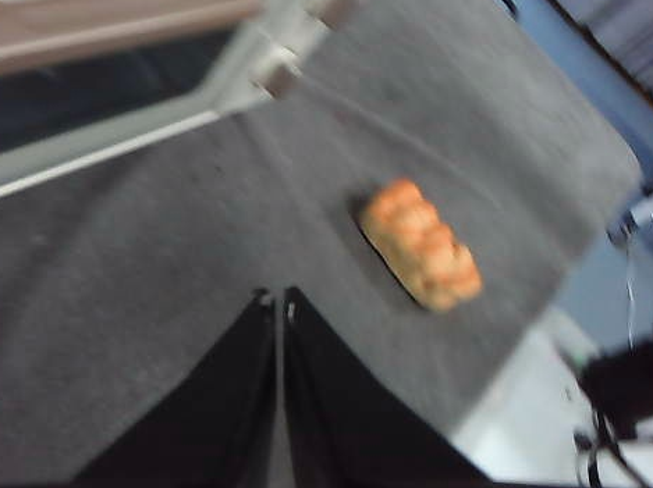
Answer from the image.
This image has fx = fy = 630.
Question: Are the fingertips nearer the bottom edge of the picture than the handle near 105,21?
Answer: yes

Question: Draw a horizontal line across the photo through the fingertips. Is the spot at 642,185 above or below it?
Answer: above

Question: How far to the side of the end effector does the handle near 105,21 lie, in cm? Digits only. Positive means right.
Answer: -6.5

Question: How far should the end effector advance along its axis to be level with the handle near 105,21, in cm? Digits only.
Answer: 13.0

